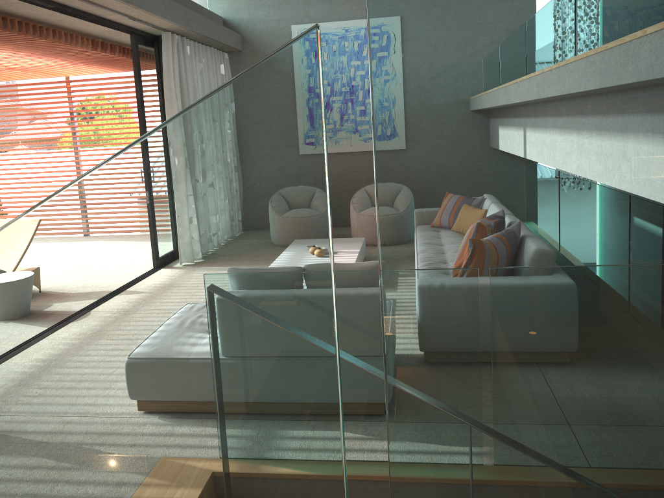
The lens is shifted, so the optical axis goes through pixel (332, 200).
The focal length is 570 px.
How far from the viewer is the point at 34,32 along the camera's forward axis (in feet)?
19.8

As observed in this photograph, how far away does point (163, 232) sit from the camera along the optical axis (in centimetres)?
57

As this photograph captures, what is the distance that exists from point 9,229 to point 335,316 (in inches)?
13.7

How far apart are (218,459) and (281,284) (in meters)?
0.20

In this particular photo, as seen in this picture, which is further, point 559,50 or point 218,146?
point 218,146

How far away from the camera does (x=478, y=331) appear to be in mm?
538

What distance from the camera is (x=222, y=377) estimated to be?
1.91 feet

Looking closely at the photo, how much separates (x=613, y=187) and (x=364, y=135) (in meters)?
8.74

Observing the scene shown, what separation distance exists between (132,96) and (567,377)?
32.9ft

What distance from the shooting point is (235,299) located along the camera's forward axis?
1.86 feet

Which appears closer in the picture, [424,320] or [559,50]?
[559,50]

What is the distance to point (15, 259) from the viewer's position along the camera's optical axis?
595 mm

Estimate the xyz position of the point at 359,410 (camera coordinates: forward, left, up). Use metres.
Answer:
(2.83, -0.14, -1.04)

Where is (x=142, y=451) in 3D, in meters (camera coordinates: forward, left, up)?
(0.61, 0.20, -0.27)

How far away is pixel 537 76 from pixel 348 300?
7.67ft

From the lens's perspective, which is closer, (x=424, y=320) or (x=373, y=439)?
(x=424, y=320)

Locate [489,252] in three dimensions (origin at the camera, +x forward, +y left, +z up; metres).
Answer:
(0.53, -0.15, -0.05)

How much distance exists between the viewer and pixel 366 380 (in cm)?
280

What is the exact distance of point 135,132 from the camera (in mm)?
9783

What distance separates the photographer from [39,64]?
26.5 ft

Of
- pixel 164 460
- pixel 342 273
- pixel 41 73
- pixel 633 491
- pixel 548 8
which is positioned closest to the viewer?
pixel 548 8

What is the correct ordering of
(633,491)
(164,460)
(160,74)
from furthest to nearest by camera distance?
(160,74) → (164,460) → (633,491)

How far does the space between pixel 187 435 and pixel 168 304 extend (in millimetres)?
141
